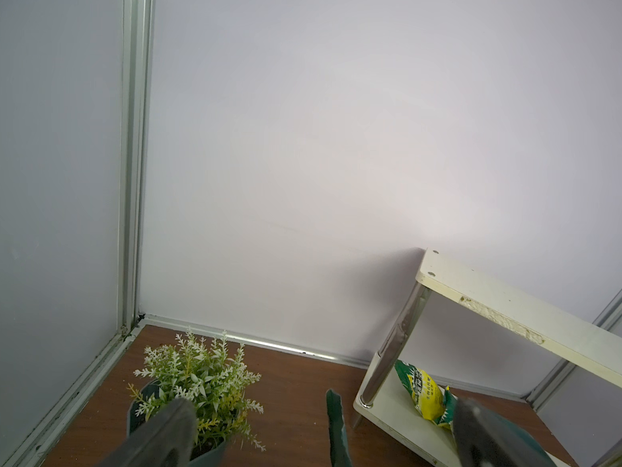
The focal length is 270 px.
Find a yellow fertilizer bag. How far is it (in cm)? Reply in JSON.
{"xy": [434, 401], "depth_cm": 54.8}
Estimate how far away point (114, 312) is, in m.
0.566
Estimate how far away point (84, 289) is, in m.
0.456
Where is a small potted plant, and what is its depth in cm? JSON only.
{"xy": [193, 371], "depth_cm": 33.7}
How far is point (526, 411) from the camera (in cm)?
75.9
